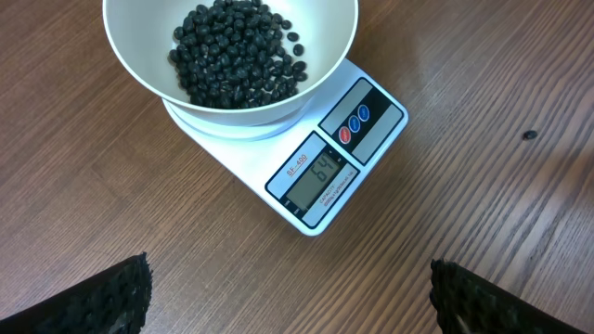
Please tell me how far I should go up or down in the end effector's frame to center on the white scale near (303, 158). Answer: 36 mm down.
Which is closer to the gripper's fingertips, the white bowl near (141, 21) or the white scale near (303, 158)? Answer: The white scale.
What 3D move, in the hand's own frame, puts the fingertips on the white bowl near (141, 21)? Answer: 116 mm left, then 72 mm up, then 177 mm forward.
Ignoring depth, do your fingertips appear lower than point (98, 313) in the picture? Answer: No.
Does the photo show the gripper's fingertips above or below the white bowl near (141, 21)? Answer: Below.
